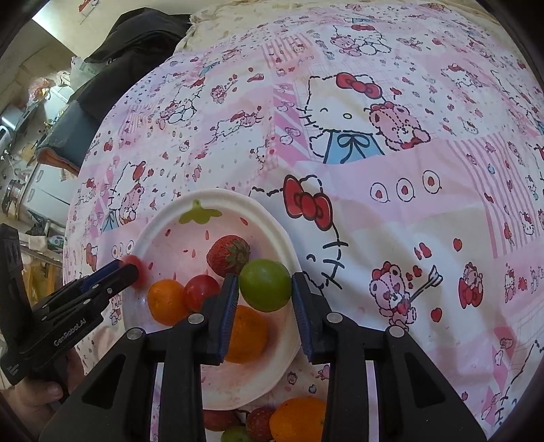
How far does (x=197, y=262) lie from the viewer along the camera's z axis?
0.196 metres

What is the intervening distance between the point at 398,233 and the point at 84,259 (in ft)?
1.335

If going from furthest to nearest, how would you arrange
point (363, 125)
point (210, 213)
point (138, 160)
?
point (138, 160)
point (210, 213)
point (363, 125)

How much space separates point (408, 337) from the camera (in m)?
0.056

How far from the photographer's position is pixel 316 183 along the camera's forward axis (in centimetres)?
14.1

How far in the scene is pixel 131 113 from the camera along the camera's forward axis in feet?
1.150

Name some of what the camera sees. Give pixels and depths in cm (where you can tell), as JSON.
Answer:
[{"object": "green grape", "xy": [237, 435]}, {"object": "green fruit", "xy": [265, 285], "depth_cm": 11.0}, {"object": "white strawberry-print bowl", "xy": [272, 224], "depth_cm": 15.2}]

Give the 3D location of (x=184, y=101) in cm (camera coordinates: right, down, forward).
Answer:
(-14.3, -22.5, 31.1)

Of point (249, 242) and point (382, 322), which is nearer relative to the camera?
point (382, 322)

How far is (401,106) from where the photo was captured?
0.460 ft

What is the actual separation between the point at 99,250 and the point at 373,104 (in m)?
0.391

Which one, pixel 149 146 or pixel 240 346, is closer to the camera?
pixel 240 346

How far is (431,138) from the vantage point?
4.68 inches

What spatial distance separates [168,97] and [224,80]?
0.487 feet

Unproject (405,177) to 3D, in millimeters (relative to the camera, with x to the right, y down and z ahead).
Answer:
(104, -36, 124)

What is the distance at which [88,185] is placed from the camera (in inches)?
11.98

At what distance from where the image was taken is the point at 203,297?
0.156 meters

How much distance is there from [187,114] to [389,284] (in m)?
0.345
